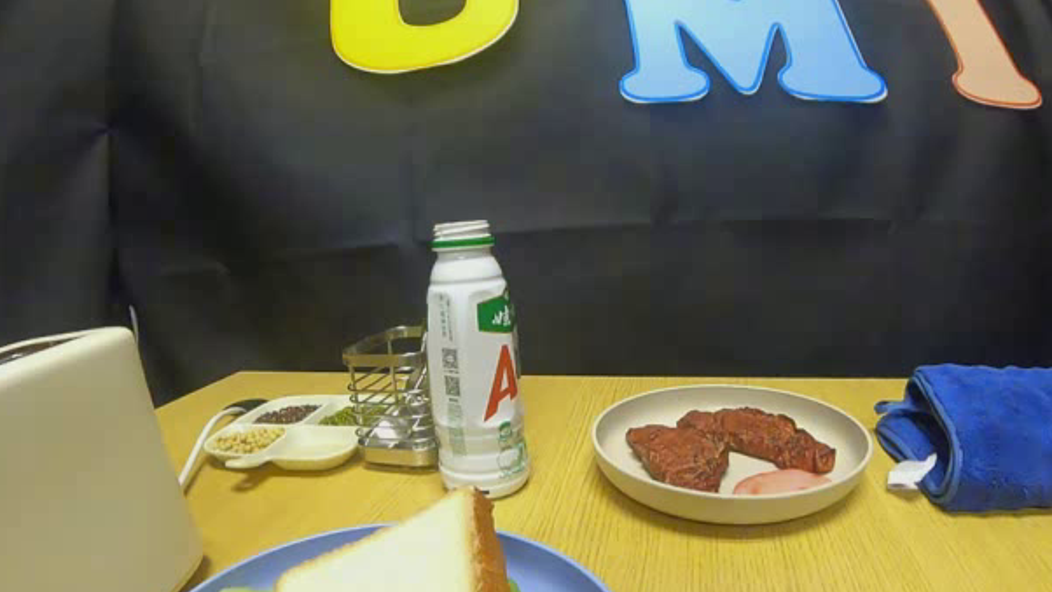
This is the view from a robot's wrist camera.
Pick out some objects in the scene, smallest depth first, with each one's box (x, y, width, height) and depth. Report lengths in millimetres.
- beige bowl: [592, 384, 282, 142]; 336 mm
- white bottle: [425, 220, 104, 278]; 345 mm
- metal wire rack: [343, 325, 94, 143]; 437 mm
- white divided dish: [204, 391, 154, 79]; 458 mm

